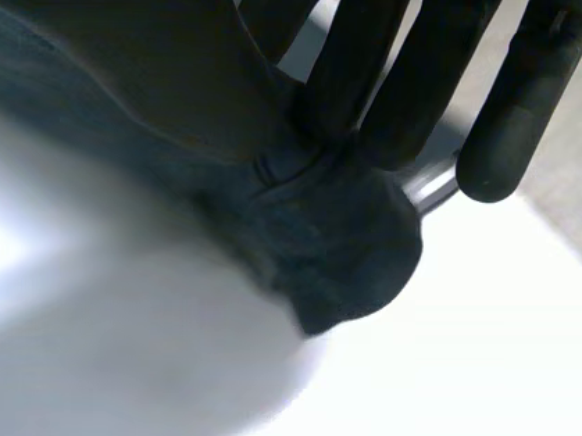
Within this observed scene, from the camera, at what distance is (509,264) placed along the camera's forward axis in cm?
42.1

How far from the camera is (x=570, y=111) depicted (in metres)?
0.543

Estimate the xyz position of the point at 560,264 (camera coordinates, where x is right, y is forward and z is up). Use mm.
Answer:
(259, 515, -45)

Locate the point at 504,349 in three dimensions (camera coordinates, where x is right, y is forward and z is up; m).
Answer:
(0.128, 0.324, -0.078)

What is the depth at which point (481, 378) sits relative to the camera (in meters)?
0.289

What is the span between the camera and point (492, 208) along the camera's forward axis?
48.9 cm

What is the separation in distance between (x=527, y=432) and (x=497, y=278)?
126 mm

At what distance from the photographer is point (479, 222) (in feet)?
1.444

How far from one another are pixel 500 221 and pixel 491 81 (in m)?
0.184

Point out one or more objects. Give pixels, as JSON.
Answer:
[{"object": "cloth", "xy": [327, 231]}]

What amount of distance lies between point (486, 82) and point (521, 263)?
0.757 ft

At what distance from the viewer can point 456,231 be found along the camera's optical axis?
1.289 ft

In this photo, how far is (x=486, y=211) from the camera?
0.470 m

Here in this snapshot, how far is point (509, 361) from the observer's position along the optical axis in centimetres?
31.8
